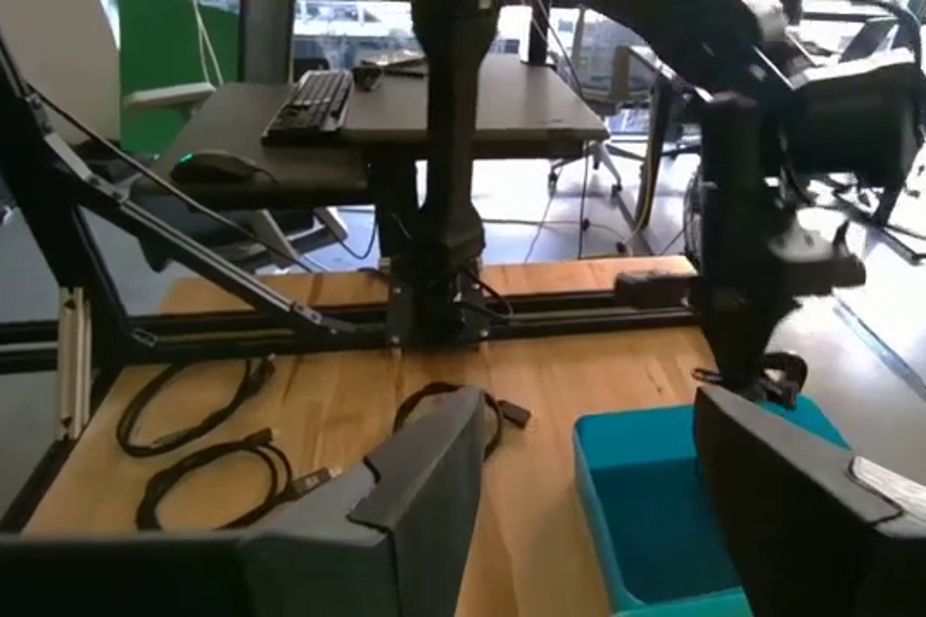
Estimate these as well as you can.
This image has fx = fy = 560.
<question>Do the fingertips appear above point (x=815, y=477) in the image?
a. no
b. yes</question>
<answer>b</answer>
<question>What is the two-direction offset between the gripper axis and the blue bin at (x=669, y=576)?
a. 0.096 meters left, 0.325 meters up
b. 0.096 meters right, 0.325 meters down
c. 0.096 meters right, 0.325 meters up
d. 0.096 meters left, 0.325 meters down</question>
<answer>b</answer>
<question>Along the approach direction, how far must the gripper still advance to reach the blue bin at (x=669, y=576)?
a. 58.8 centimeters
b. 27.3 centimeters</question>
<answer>b</answer>
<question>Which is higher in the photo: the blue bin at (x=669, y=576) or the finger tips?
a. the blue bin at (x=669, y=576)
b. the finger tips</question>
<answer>b</answer>
